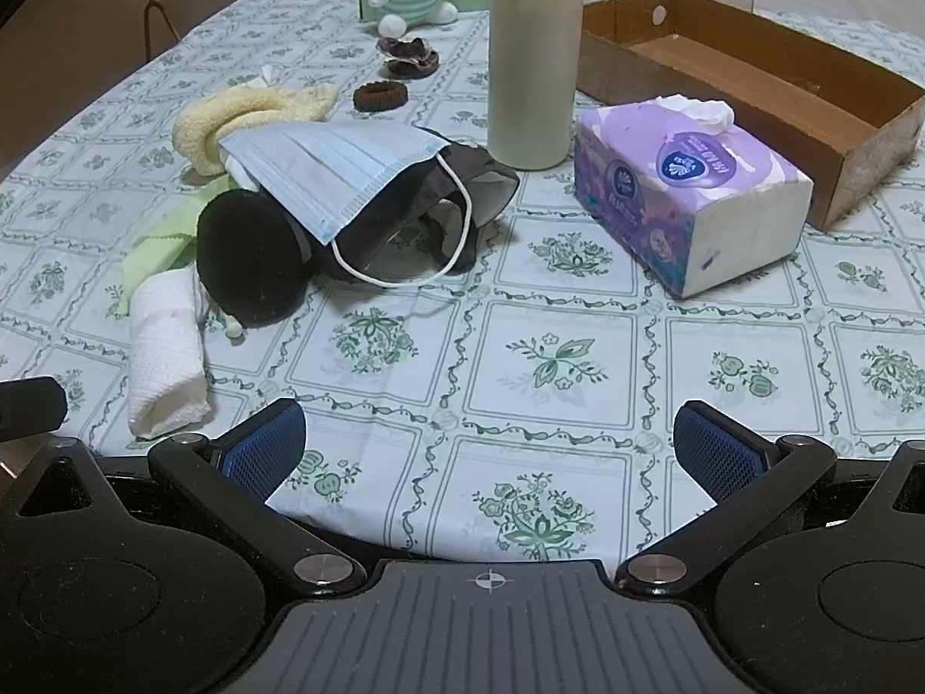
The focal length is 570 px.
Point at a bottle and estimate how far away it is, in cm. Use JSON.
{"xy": [533, 47], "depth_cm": 36.8}
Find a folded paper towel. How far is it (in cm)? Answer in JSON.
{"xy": [164, 367], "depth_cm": 26.0}
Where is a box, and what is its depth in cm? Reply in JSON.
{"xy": [780, 77], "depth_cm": 53.2}
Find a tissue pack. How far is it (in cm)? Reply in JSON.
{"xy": [689, 192], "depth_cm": 28.2}
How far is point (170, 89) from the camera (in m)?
0.613
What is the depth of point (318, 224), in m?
0.301
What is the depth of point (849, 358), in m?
0.267
